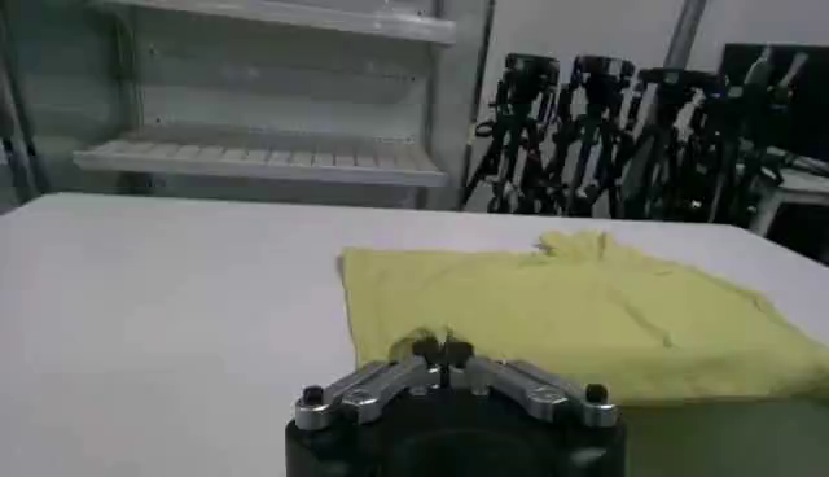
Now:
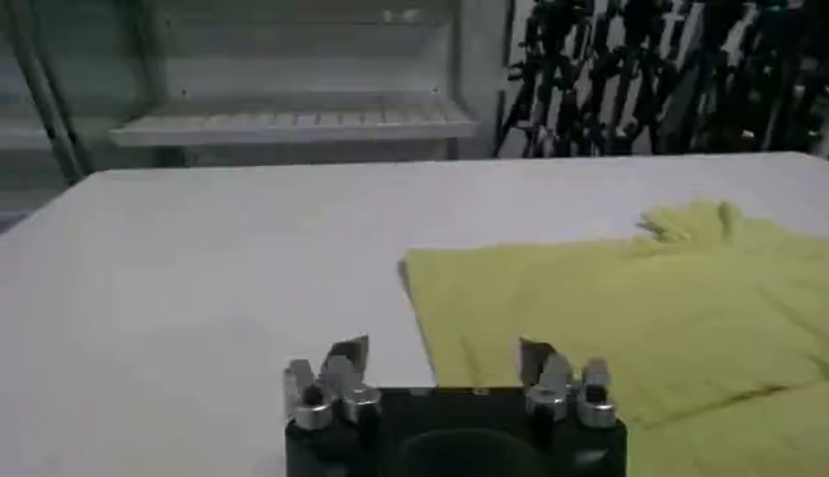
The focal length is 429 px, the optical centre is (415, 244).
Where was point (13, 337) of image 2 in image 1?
out of view
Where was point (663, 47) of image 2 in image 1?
[622, 119]
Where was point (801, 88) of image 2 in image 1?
[742, 167]
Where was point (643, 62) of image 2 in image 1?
[602, 131]
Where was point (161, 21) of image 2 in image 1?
[143, 50]
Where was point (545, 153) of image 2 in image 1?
[511, 207]
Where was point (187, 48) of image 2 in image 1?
[167, 78]
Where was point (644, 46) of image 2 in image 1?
[604, 116]
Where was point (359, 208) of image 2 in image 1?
[315, 248]
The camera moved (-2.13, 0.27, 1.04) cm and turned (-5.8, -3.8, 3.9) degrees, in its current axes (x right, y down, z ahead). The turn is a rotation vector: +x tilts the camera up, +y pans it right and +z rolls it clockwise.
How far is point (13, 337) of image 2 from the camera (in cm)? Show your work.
In image 1: out of view, so can't triangulate
Depth by eye ≈ 32.3 cm
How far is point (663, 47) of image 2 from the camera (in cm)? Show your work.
In image 1: (622, 119)
Lens distortion: small
With the camera's turn undone = (622, 119) rotated by (5.8, 3.8, -3.9) degrees = (656, 49)
Parallax in x = 656 − 663 = -7 px, too small to triangulate
Depth by eye ≈ 145.9 cm
